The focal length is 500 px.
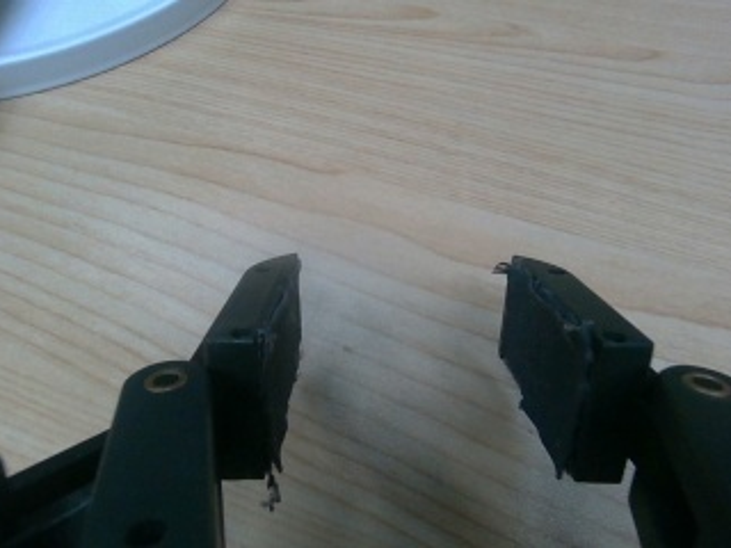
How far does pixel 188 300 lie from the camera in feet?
0.417

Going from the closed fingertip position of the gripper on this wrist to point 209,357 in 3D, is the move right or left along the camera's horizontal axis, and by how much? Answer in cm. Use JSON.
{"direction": "left", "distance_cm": 2.8}

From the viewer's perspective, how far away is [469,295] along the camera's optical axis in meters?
0.128

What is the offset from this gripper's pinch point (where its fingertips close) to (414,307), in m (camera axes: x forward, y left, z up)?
(0.013, -0.006, -0.002)

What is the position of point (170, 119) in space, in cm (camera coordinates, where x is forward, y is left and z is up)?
(16.6, 6.6, 5.2)

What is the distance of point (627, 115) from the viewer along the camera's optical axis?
0.540 feet

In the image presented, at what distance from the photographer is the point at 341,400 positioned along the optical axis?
11.2 cm

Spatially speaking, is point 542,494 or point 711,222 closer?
point 542,494

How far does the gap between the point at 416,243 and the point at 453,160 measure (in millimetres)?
34

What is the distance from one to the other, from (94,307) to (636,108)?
0.177 meters

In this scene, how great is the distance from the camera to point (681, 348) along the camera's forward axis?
0.119 metres

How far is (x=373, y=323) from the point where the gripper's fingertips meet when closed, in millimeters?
13

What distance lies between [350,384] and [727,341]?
9.1 centimetres

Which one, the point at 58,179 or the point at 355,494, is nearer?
the point at 355,494

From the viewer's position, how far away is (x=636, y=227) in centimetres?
13.9

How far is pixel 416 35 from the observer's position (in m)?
0.192

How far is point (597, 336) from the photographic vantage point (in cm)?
7.0

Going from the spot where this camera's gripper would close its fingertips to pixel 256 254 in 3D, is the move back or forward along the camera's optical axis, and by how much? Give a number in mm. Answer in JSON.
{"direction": "forward", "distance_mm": 22}

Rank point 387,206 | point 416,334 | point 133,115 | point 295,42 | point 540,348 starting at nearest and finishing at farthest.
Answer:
point 540,348 → point 416,334 → point 387,206 → point 133,115 → point 295,42

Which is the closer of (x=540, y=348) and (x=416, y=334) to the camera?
(x=540, y=348)

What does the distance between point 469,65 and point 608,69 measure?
0.049 metres

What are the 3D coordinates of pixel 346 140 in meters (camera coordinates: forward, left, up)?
(0.159, 0.006, 0.043)

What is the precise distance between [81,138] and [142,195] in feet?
0.123

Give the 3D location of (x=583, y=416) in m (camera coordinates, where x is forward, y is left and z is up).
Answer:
(0.072, -0.031, -0.020)

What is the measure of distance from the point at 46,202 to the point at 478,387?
0.135m

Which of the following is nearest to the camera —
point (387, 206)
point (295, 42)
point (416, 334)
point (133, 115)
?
point (416, 334)

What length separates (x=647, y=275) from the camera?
0.428 feet
